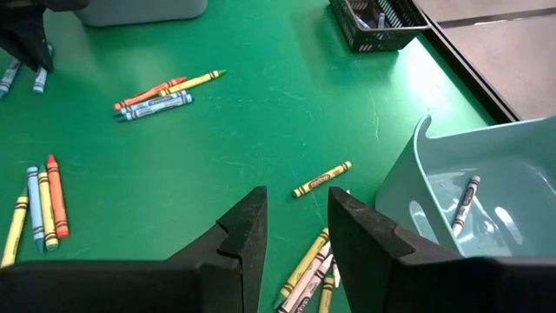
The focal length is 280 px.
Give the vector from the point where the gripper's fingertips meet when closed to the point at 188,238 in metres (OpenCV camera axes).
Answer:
(-0.096, 0.063, 0.166)

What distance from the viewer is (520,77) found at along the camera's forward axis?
176.4cm

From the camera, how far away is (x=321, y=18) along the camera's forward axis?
46.0 cm

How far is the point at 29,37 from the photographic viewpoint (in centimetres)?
30.1

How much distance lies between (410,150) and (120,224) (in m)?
0.27

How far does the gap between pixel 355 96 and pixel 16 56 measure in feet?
1.34

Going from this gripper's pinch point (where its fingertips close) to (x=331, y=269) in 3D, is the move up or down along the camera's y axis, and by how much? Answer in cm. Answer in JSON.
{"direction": "down", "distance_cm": 9.2}

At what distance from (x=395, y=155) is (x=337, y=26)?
0.24 m

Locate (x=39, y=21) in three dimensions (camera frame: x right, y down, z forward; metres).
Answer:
(-0.245, -0.138, 0.290)

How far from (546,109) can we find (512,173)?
6.077 feet

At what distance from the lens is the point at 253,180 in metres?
0.31

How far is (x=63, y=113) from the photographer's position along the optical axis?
0.32m

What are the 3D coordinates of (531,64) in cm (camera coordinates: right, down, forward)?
(167.4, -59.0, 183.8)

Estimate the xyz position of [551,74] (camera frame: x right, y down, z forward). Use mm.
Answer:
(1773, -518, 1809)

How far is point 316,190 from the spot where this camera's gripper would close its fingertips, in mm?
209

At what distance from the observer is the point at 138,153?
31.1cm

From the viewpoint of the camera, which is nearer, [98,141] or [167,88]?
[98,141]

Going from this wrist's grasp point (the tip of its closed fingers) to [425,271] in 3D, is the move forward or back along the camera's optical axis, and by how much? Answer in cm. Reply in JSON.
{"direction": "back", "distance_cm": 5.8}

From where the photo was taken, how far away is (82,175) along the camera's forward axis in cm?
29.2

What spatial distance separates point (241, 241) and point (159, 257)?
23.5 cm

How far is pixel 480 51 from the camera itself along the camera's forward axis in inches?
72.80

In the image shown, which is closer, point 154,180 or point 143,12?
point 154,180

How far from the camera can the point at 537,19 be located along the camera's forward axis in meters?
2.11

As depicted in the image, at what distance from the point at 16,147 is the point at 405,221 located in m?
0.40

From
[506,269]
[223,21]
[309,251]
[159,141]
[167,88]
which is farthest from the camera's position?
[223,21]

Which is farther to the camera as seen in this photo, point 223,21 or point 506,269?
point 223,21

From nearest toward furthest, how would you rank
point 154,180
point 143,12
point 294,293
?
point 294,293, point 154,180, point 143,12
